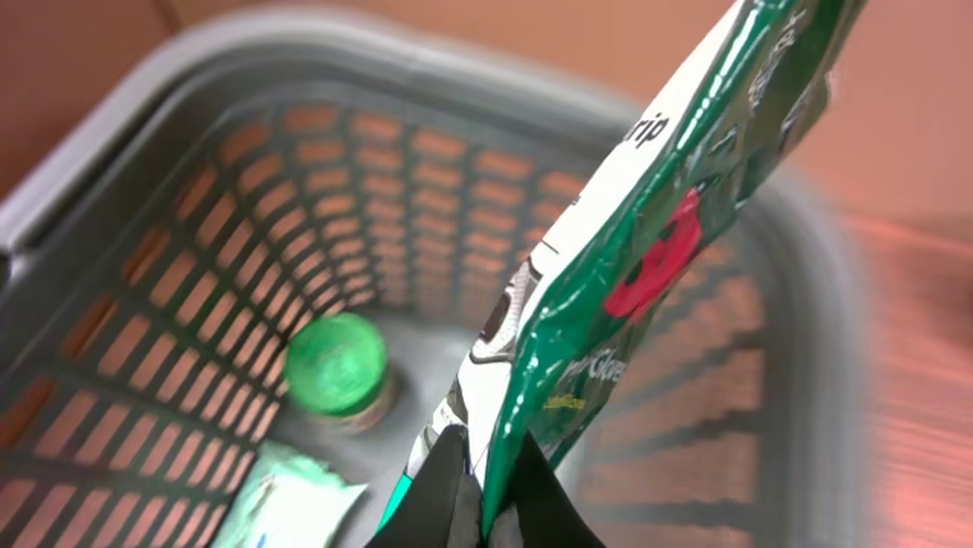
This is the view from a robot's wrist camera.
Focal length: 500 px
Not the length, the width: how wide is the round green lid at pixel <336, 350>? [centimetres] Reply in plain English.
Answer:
The real width of the round green lid at pixel <336, 350> is roughly 6.5 centimetres.
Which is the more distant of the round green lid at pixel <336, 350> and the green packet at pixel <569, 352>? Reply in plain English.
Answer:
Of the round green lid at pixel <336, 350> and the green packet at pixel <569, 352>, the one farther from the camera is the round green lid.
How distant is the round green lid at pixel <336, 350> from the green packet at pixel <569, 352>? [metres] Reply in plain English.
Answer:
The round green lid at pixel <336, 350> lies at a distance from the green packet at pixel <569, 352> of about 0.261 metres.
